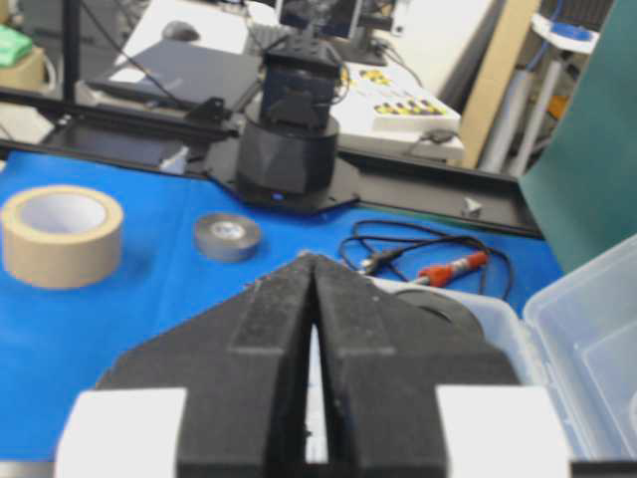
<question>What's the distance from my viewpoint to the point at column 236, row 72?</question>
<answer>Around 123.8 centimeters.</answer>
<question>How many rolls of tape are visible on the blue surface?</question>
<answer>There are two rolls of tape on the blue surface.</answer>
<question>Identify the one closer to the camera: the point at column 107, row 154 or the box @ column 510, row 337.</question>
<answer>The box @ column 510, row 337 is closer.</answer>
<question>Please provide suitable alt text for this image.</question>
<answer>A dark gripper faces a blue work surface with tape, a cable and plastic containers.</answer>
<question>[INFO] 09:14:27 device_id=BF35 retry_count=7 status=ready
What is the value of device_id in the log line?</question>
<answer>The device_id value is BF35.</answer>
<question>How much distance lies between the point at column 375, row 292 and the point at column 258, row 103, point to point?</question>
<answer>About 70.1 centimeters.</answer>
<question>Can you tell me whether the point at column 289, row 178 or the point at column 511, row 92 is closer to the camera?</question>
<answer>Should be the point at column 289, row 178.</answer>
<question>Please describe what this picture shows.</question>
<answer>The picture shows a cluttered work area with a blue surface holding rolls of tape, a black cable and translucent plastic containers, with dark equipment behind it and a dark gripper in the foreground.</answer>
